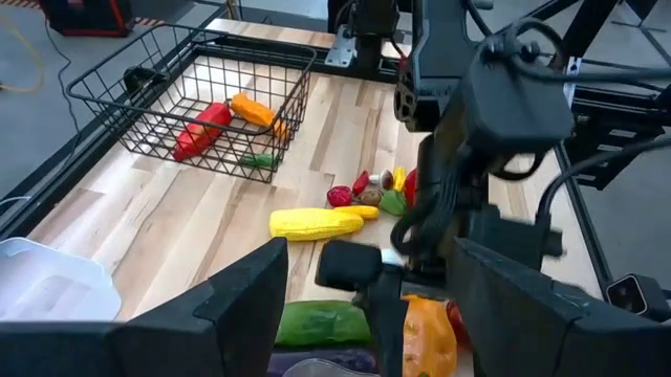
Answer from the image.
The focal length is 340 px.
**Question:** Could you work out how far sideways the hand must move to line up with the green cucumber @ (319, 322) (cm)? No need to be exact.
**Answer:** left: 3cm

**Question:** Depth to the green cucumber @ (319, 322), please. Use cm. No need to be exact.
**Answer:** 34cm

**Question:** In the image, to point at the green cucumber @ (319, 322), up or down for the end effector?
**Answer:** down

